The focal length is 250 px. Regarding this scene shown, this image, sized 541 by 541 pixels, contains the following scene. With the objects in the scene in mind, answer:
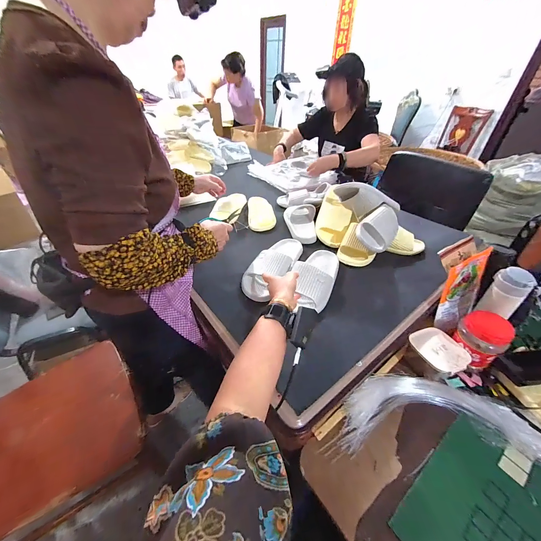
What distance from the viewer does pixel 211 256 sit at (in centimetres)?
58.3

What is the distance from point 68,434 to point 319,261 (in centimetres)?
105.1

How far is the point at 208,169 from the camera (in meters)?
1.350

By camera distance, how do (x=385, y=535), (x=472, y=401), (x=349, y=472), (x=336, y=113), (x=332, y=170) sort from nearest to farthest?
(x=385, y=535) → (x=349, y=472) → (x=472, y=401) → (x=332, y=170) → (x=336, y=113)

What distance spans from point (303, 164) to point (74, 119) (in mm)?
1142

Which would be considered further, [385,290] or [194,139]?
[194,139]

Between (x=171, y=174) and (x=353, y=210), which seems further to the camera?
(x=353, y=210)

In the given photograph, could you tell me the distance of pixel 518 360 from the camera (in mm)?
980

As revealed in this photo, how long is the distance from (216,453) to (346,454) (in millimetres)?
343

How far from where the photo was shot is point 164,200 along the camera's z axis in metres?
0.526

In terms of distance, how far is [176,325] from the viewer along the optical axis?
0.635m

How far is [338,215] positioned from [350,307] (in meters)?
0.352

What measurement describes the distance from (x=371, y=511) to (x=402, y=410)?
19.7 cm

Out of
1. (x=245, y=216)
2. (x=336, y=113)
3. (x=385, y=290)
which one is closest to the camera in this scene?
(x=385, y=290)

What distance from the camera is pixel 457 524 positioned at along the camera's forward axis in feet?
1.319

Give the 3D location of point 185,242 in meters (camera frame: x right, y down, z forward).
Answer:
(-0.180, -0.059, 0.526)

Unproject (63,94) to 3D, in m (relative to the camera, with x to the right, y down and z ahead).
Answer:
(-0.240, -0.204, 0.288)

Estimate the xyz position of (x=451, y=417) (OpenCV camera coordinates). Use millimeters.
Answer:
(379, 306, 518)

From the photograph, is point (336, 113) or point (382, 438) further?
point (336, 113)

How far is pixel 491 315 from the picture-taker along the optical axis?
1.898ft

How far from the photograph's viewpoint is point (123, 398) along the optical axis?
29.84 inches

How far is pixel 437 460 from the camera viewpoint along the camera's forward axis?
0.463 metres

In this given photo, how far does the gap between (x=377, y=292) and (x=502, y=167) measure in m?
1.972
